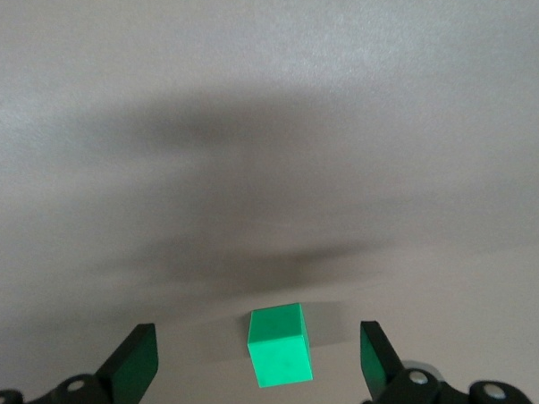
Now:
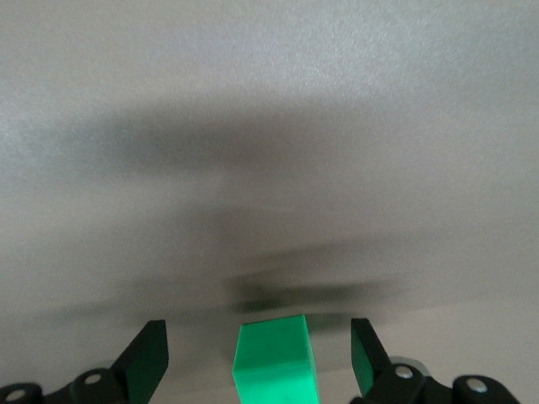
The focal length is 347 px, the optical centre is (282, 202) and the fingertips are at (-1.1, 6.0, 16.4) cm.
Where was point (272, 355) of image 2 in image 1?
[277, 330]
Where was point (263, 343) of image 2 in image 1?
[270, 321]
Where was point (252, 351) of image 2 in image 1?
[261, 329]
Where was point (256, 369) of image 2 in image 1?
[264, 342]
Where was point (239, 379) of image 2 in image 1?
[252, 349]
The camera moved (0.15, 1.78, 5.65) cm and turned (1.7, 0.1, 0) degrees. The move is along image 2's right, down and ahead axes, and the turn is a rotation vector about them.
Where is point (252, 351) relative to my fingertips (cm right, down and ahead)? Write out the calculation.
Match in image 1: (261, 329)
Lens distortion: small
Without the rotation = (261, 329) rotated by (-1.7, -0.1, 0) degrees = (260, 341)
Parallax in y = 341 - 351 = -10 px
Pixels from centre = 341 - 202 = 139 px
Depth = (focal length * move down - pixels from centre * move ahead) / parallax = (347 * 1.78 - 139 * 5.65) / (-10) = (617.66 - 785.35) / (-10) = -167.69 / (-10) = 16.8 cm
Right of the camera = (x - centre x) * depth / focal length = (252 - 282) * 16.8 / 347 = -1.5 cm
Down from the camera = (y - centre y) * depth / focal length = (351 - 202) * 16.8 / 347 = 7.2 cm
Offset = (right, down, depth) - fingertips = (-1.5, 7.2, 16.8) - (-1.1, 6.0, 16.4) = (-0.4, 1.2, 0.4) cm
Between the fingers? maybe
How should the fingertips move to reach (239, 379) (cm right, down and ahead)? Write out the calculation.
Match in image 1: (252, 349)
Lens distortion: small
Without the rotation = (252, 349) rotated by (-1.7, -0.1, 0) degrees = (251, 361)
Parallax in y = 361 - 379 = -18 px
Pixels from centre = 361 - 202 = 159 px
Depth = (focal length * move down - pixels from centre * move ahead) / parallax = (347 * 1.78 - 159 * 5.65) / (-18) = (617.66 - 898.35) / (-18) = -280.69 / (-18) = 15.6 cm
Right of the camera = (x - centre x) * depth / focal length = (239 - 282) * 15.6 / 347 = -1.9 cm
Down from the camera = (y - centre y) * depth / focal length = (379 - 202) * 15.6 / 347 = 8.0 cm
Offset = (right, down, depth) - fingertips = (-1.9, 8.0, 15.6) - (-1.1, 6.0, 16.4) = (-0.8, 2.0, -0.8) cm
Between the fingers? no
